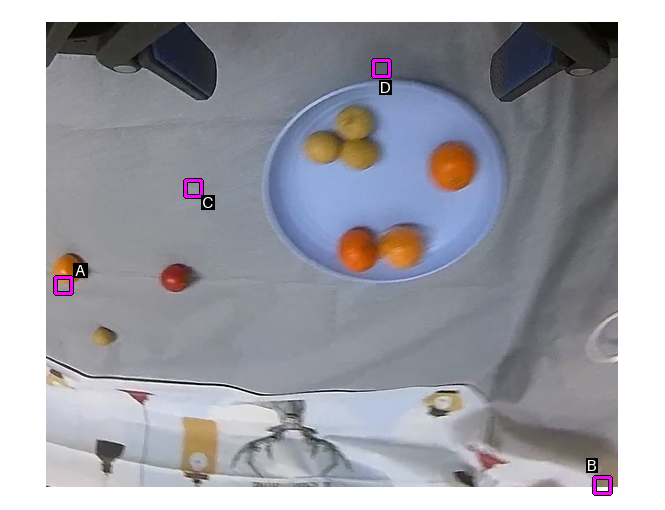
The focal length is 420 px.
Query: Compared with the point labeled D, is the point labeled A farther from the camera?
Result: yes
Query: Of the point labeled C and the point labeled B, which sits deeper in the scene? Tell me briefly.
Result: The point labeled B is deeper.
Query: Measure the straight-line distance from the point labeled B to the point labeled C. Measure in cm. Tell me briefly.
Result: Estimated: 100.3 centimeters.
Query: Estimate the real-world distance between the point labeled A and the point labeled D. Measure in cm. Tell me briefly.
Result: The distance is about 46.7 centimeters.
